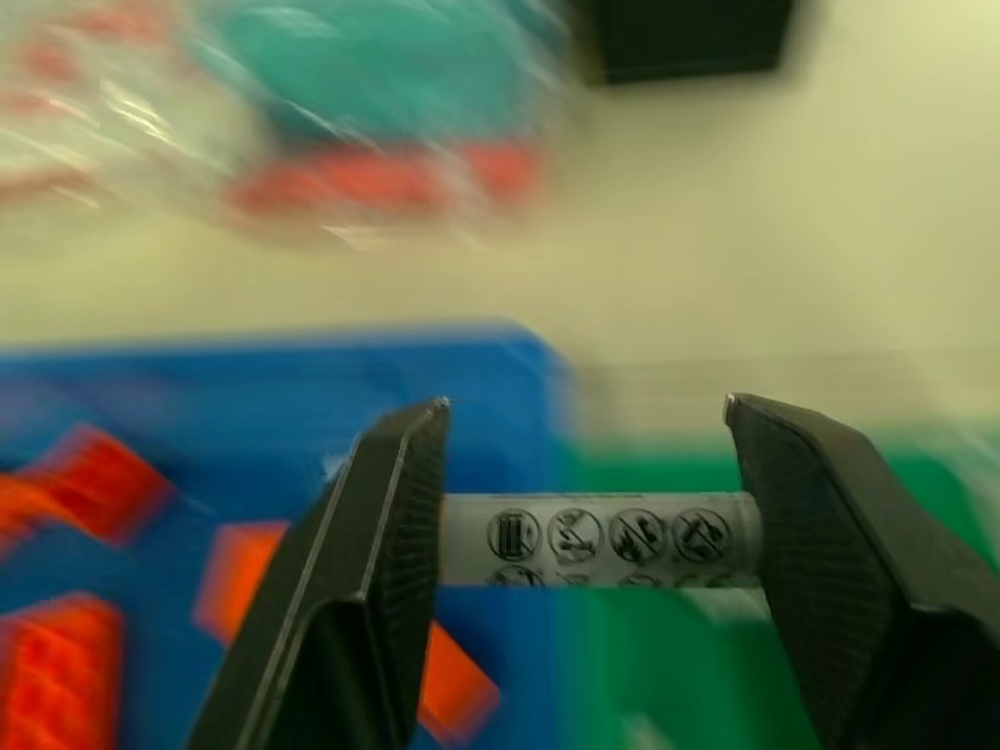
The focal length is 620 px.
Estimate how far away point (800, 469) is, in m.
0.075
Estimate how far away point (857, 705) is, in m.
0.062
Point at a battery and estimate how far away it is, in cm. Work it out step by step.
Position in the image: (603, 536)
Endpoints: (600, 494), (600, 586)
Apparent size = 586 - 494 = 92 px
True size ≈ 1.3 cm
Depth = focal length · true size / apparent size = 620 · 1.3 / 92 = 8.8 cm
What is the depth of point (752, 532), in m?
0.087
